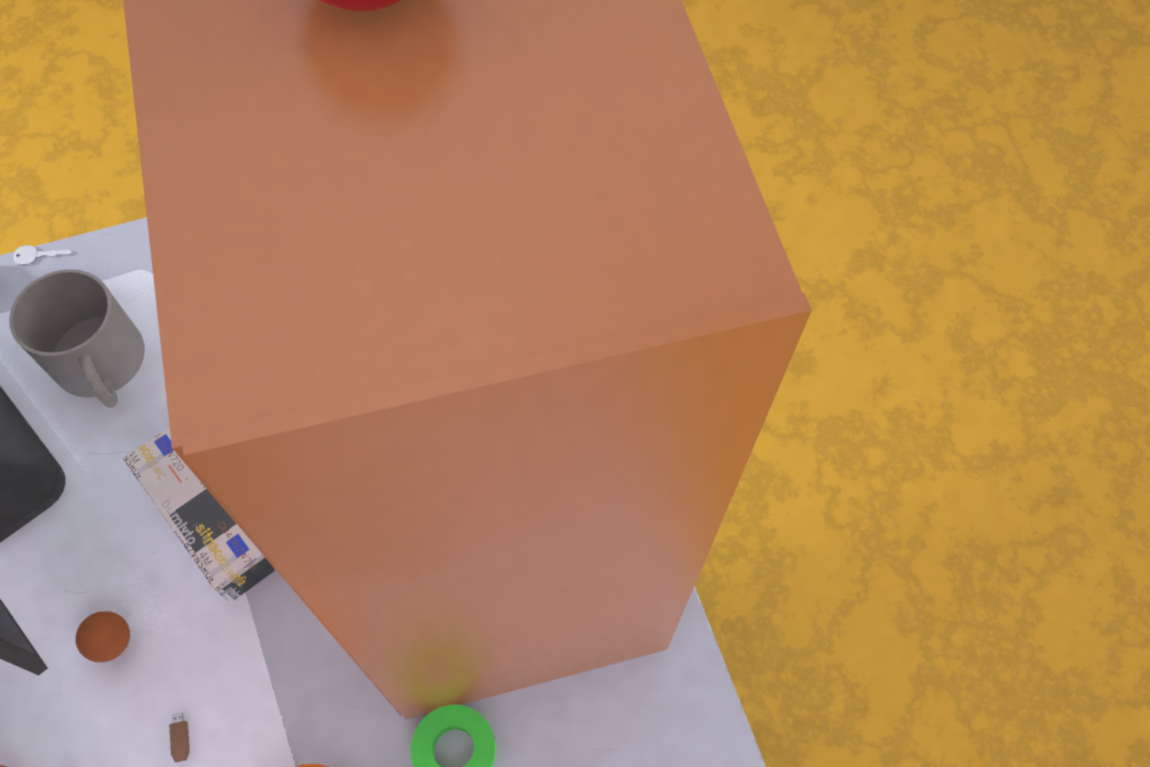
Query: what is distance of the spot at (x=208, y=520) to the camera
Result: about 85.9 centimetres
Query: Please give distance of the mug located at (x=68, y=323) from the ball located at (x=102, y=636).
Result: about 30.8 centimetres
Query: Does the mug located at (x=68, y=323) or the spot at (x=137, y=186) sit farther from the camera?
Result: the spot at (x=137, y=186)
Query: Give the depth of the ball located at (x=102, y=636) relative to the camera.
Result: about 82.8 centimetres
